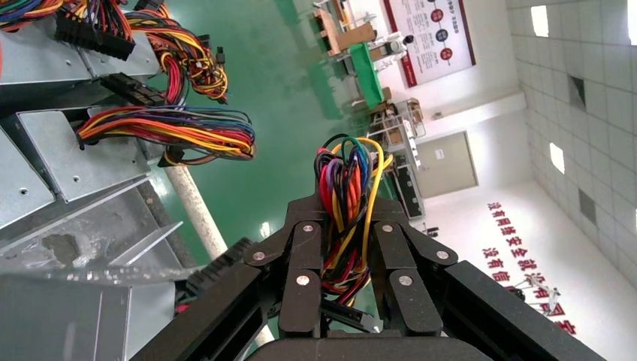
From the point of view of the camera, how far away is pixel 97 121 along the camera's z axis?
0.806 ft

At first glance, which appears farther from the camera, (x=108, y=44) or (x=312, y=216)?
(x=108, y=44)

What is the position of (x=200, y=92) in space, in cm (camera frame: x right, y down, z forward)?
(-14.8, -11.2, 40.3)

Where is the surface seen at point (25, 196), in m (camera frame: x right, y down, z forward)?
(-0.184, 0.008, 0.202)

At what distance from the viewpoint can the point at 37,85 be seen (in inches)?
9.05

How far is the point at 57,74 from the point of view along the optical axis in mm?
241

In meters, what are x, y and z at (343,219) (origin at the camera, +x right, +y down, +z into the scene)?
(0.009, 0.014, 0.129)

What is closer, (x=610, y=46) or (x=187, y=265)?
(x=187, y=265)

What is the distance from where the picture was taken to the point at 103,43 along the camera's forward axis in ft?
0.855

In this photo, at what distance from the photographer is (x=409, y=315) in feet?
0.255

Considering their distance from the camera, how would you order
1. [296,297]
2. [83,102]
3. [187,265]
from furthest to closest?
[187,265] > [83,102] > [296,297]

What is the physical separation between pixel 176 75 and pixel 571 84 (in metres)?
6.018

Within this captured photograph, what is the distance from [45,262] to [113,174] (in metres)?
0.152

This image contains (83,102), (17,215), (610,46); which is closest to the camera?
(17,215)

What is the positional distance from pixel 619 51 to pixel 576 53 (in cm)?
74.4

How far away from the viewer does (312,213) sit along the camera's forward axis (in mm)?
126

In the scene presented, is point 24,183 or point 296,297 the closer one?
point 296,297

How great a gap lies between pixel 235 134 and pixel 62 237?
22.6cm

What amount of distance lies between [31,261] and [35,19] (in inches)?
8.81

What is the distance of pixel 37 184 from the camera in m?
0.210

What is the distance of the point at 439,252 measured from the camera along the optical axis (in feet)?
0.334

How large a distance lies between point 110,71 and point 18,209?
0.464 ft

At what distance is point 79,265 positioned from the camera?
351 millimetres
